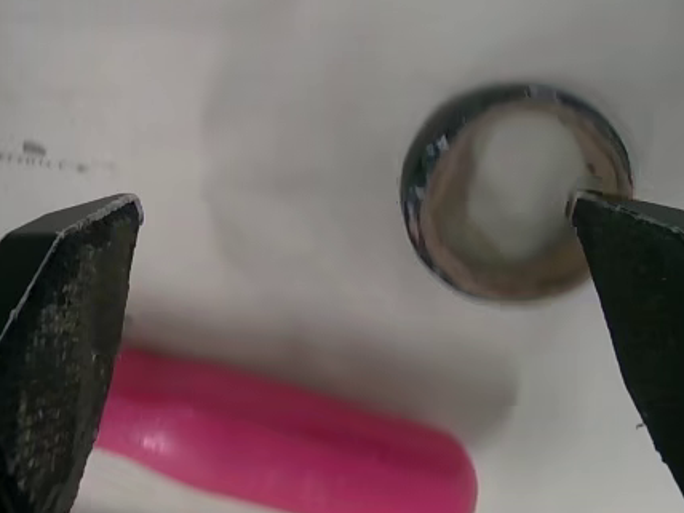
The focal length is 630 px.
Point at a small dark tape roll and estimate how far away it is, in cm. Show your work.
Pixel: (516, 189)
Edges: (455, 290), (565, 91)
Span in the image = √((565 − 455)² + (290 − 91)²) = 227 px
Physical span ≈ 4.1 cm
Depth = focal length × physical span ÷ span in the image = 630 × 4.1 ÷ 227 = 11.4 cm
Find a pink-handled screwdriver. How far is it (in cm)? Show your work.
Pixel: (280, 470)
Edges: (275, 508), (308, 390)
Span in the image = √((308 − 275)² + (508 − 390)²) = 123 px
Physical span ≈ 2.2 cm
Depth = focal length × physical span ÷ span in the image = 630 × 2.2 ÷ 123 = 11.3 cm
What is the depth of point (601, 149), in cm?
11.3
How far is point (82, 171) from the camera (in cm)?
11.4
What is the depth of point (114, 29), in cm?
10.5
